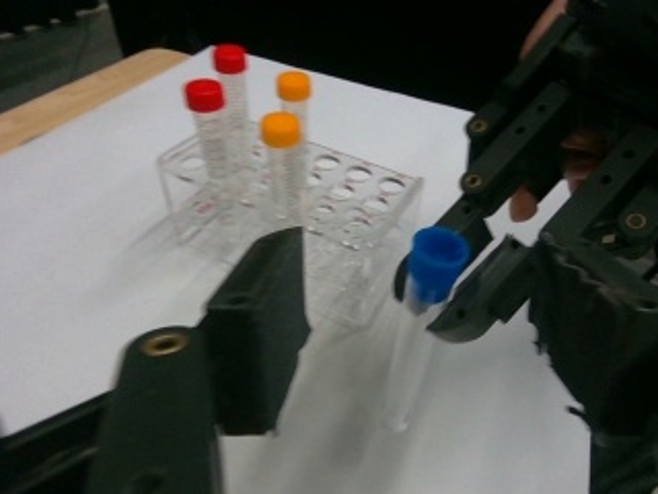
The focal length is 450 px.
[INFO] the orange cap at (280, 124) - width: 19 mm
[INFO] the orange cap at (280, 124) range from camera: 232 mm
[INFO] camera depth of the blue-capped test tube at (441, 248): 128 mm
